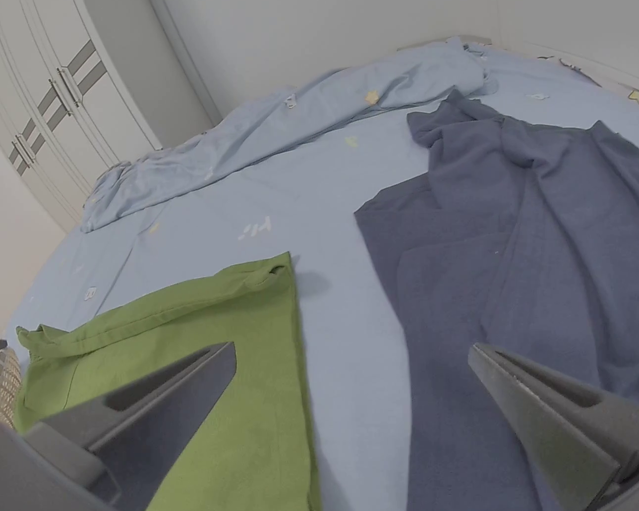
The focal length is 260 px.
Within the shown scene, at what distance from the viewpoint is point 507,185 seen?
0.20 metres

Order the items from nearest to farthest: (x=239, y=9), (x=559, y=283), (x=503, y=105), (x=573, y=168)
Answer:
(x=559, y=283) < (x=573, y=168) < (x=503, y=105) < (x=239, y=9)

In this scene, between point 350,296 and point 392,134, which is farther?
point 392,134

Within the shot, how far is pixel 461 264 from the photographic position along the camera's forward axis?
7.20 inches

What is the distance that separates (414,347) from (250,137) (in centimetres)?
53.0

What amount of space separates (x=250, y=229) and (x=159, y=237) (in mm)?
238

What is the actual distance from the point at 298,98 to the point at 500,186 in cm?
49.5

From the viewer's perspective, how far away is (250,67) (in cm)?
121.3

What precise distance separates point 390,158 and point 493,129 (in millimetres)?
145

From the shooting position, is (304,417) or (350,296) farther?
(350,296)

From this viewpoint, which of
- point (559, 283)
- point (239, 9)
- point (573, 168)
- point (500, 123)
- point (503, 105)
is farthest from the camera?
point (239, 9)

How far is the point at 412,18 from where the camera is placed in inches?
36.08

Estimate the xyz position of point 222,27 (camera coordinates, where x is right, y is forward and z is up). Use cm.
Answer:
(-56.7, 103.3, 120.9)

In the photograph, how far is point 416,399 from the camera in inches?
5.70

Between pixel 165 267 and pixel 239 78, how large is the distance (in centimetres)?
139.5

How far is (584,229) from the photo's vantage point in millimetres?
147

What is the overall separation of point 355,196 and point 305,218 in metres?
0.07

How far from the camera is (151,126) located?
1.02m

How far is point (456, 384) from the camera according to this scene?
13.7 cm

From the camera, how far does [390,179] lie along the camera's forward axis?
306 mm

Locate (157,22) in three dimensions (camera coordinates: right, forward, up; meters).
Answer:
(-0.978, 0.970, 1.271)

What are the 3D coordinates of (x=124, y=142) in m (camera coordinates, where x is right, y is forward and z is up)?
(-1.025, 1.074, 0.542)

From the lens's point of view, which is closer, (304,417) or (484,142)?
(304,417)
